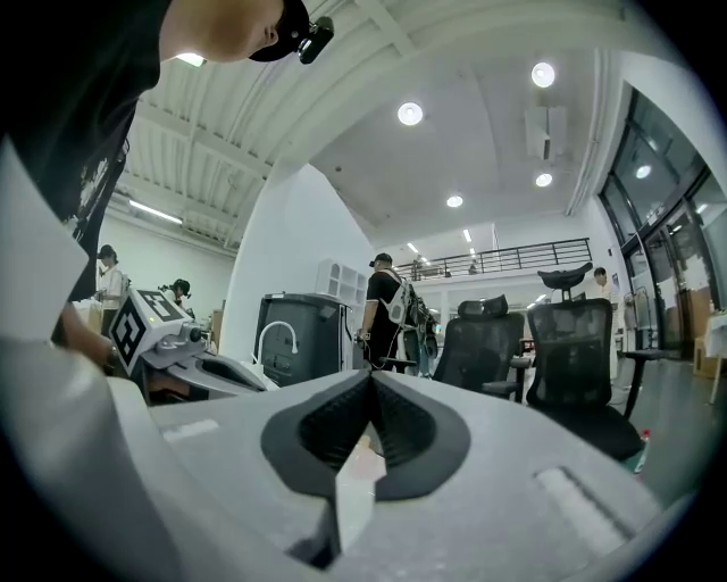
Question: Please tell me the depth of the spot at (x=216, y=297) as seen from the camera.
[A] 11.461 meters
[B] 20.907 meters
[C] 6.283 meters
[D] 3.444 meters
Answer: D

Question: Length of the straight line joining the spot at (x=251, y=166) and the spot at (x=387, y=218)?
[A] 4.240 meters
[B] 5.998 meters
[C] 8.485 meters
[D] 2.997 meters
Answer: B

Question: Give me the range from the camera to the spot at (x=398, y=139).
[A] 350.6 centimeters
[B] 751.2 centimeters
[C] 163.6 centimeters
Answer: A

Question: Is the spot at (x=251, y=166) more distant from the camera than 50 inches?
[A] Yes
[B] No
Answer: A

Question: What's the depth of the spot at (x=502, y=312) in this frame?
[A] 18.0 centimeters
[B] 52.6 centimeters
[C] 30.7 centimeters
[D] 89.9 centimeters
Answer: D

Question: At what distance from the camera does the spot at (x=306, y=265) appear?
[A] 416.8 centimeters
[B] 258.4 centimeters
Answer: B

